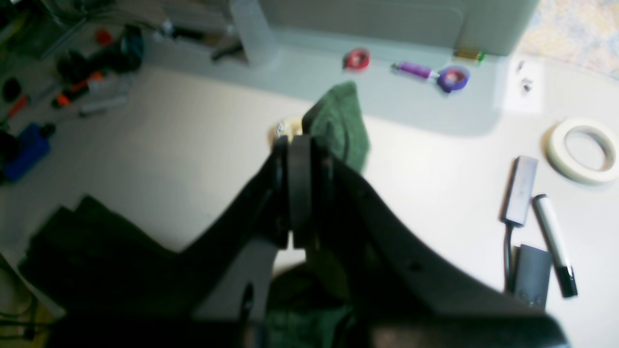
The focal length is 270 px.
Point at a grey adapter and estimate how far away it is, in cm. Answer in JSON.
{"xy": [520, 191], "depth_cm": 40.6}
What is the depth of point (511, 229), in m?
0.391
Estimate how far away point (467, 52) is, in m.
0.545
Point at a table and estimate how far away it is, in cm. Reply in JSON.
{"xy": [169, 144], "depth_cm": 57.4}
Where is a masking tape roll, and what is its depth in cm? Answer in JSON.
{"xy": [582, 150], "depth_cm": 42.6}
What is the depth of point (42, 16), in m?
0.870
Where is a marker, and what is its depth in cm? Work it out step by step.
Position in the image: (554, 244)
Endpoints: (539, 195), (573, 297)
Size in pixels = √((573 - 539)² + (297 - 195)²) = 108 px
Real size ≈ 14.1 cm
Distance from the camera = focal length · real size / size in pixels = 270 · 14.1 / 108 = 35.2 cm
